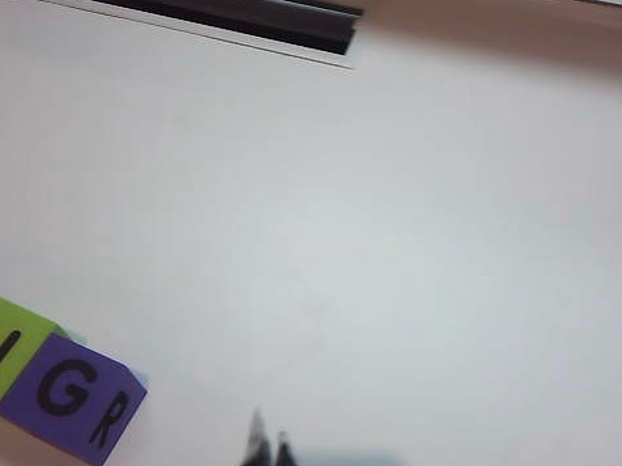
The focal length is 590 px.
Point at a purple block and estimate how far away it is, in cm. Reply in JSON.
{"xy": [73, 397], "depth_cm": 32.2}
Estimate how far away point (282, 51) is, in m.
0.545
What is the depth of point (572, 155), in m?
0.479
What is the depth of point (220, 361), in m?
0.385
